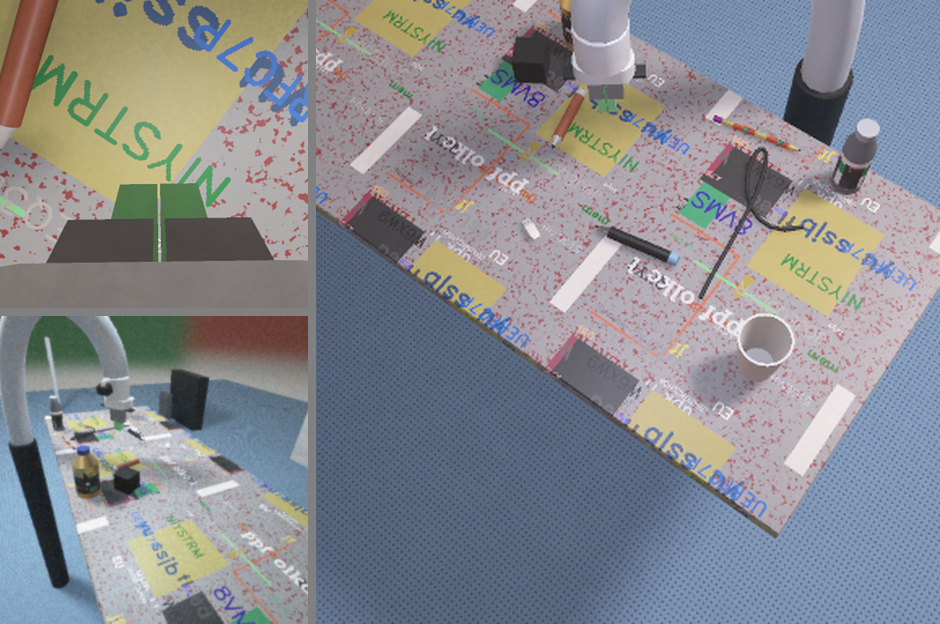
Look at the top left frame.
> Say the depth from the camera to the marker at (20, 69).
19.5 cm
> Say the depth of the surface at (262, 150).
22.7 cm
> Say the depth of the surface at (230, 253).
8.5 cm
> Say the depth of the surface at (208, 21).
20.6 cm
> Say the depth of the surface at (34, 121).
22.0 cm
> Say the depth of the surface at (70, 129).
22.2 cm
